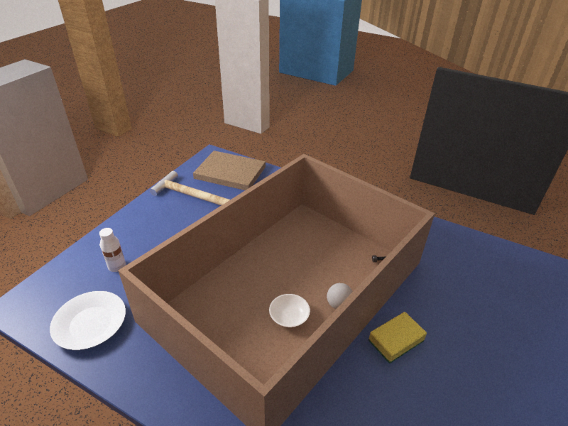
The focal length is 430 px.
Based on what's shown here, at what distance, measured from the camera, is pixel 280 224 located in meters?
1.238

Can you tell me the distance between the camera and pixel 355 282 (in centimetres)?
107.0

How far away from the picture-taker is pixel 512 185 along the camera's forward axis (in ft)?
8.119

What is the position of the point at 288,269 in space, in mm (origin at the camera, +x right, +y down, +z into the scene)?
(12, 145, 1101)

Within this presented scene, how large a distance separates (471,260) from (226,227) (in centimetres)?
65.3

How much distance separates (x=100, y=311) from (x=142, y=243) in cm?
23.3

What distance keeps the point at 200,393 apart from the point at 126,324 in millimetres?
249

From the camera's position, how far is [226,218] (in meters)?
1.046

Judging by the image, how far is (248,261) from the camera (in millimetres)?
1120

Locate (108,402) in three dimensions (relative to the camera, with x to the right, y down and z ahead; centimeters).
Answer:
(-33.8, 36.6, 83.0)

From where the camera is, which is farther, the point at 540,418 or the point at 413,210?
the point at 413,210

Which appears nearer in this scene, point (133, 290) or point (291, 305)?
point (133, 290)

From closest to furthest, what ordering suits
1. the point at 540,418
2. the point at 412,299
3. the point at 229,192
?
the point at 540,418 → the point at 412,299 → the point at 229,192

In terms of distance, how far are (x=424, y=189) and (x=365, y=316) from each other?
6.353ft

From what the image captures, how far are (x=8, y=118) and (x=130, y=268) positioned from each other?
5.764ft

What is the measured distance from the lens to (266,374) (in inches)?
34.48

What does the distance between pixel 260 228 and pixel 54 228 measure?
167.1cm

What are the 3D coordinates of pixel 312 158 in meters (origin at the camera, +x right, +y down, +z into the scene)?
(0.078, -0.152, 1.201)

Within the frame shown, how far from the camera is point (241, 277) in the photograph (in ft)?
3.536

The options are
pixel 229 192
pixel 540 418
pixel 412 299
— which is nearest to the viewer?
pixel 540 418

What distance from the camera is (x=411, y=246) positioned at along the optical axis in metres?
0.982

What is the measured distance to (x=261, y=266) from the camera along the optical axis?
3.633 feet

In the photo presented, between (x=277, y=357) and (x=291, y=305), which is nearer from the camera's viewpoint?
(x=277, y=357)
